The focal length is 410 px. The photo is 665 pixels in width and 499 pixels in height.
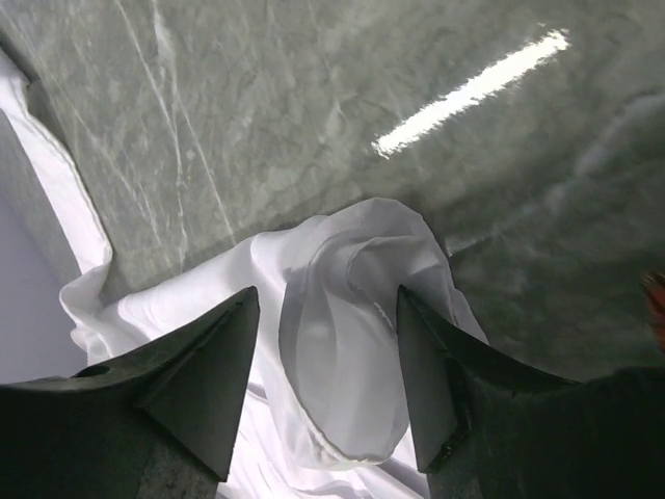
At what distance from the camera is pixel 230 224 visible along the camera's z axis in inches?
8.44

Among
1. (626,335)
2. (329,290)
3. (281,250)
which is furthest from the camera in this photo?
(281,250)

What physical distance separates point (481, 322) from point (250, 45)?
4.97 inches

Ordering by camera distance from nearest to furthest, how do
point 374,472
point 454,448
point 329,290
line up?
1. point 454,448
2. point 329,290
3. point 374,472

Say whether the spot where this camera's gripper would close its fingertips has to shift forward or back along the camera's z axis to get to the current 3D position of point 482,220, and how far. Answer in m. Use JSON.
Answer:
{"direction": "back", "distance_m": 0.033}

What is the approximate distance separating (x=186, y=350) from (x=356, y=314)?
0.197 feet

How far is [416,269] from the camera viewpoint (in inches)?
5.15

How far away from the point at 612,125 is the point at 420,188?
0.172 feet

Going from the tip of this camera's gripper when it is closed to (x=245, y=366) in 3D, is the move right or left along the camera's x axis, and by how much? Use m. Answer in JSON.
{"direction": "left", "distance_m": 0.024}

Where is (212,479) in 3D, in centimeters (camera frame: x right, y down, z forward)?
(-3.1, 5.6, 9.7)

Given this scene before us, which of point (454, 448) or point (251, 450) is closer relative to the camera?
point (454, 448)

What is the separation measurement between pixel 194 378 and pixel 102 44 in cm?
22.1

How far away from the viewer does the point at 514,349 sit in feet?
0.419

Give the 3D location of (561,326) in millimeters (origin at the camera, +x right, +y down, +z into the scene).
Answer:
(62, 22, 114)

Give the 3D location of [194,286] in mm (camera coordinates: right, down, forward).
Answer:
(-91, 24, 254)

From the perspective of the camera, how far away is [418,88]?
0.366 ft

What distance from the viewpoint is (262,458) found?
1.056ft

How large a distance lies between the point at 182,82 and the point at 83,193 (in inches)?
9.58

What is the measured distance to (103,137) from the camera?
0.927 feet

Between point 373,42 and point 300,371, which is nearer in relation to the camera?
point 373,42

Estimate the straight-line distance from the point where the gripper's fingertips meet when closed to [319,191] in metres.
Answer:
0.041

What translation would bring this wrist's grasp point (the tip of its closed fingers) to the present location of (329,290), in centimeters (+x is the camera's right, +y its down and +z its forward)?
(0.2, -0.5, -1.6)

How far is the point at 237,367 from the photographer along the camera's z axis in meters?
0.118

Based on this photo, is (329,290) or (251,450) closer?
(329,290)

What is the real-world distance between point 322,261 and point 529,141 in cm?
6.8

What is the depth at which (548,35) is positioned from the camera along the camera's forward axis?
0.087 m

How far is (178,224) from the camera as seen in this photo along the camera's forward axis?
0.854 ft
